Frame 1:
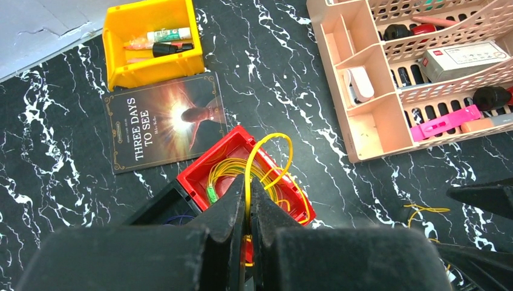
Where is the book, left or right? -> left
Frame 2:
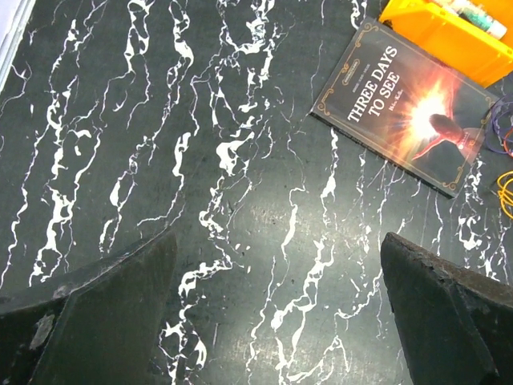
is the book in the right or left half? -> right
